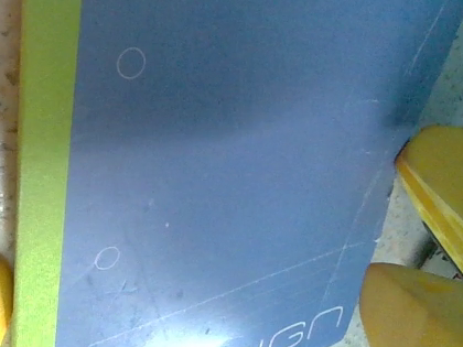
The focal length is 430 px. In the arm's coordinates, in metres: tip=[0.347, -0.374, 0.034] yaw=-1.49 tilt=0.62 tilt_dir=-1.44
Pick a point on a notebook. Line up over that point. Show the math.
Notebook: at (240, 25)
Spot straight below the gripper: (138, 237)
Error right in the picture ~ 0.028 m
Error up in the picture ~ 0.050 m
Picture right, in the arm's axes = (cos(yaw), sin(yaw)) = (cos(-1.49), sin(-1.49)) = (0.081, -0.997)
Picture up, in the arm's axes = (-sin(yaw), cos(yaw)) = (0.997, 0.081)
Move = error right * picture right + error up * picture up = 0.028 * (0.081, -0.997) + 0.050 * (0.997, 0.081) = (0.052, -0.024) m
Goal = tip + move = (0.347, -0.374) + (0.052, -0.024) = (0.399, -0.398) m
Distance to move = sqrt(0.052**2 + (-0.024)**2) = 0.057 m
Already lined up (within 0.02 m)? 0.057 >= 0.02, so no
